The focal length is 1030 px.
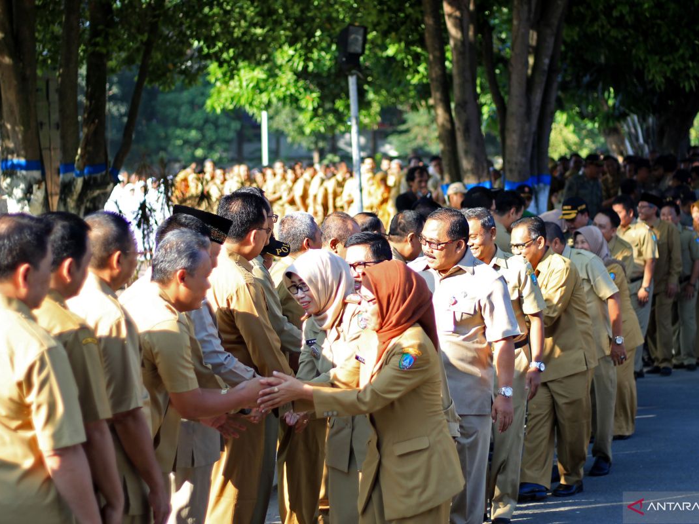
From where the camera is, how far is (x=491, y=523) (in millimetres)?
6682

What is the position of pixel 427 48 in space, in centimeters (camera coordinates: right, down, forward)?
(103, -281, 1353)

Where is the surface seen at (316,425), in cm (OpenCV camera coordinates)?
(-20, 97, 613)

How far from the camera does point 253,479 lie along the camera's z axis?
5.52 metres

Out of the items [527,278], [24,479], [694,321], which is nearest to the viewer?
[24,479]

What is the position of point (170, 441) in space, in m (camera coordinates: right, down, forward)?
(-0.78, 0.79, 4.50)

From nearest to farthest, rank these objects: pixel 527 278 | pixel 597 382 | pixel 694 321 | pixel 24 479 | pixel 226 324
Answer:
pixel 24 479, pixel 226 324, pixel 527 278, pixel 597 382, pixel 694 321

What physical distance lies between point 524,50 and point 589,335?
244 inches

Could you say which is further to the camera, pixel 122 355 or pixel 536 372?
pixel 536 372

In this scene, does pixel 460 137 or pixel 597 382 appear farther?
pixel 460 137

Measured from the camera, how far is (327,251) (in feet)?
18.3

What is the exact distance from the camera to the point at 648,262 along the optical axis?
1129 cm

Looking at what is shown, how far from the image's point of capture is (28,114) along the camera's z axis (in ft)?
34.9

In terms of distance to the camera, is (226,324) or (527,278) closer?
(226,324)

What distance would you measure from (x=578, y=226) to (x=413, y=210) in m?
2.24

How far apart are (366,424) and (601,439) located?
10.4ft

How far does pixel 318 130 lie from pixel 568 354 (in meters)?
23.6

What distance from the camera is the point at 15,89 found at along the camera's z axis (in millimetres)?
10435

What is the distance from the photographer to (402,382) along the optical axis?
434cm

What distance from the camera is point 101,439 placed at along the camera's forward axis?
353 centimetres

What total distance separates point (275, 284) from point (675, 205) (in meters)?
7.49

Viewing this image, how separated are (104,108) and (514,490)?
7054 millimetres

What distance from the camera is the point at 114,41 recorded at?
11951mm
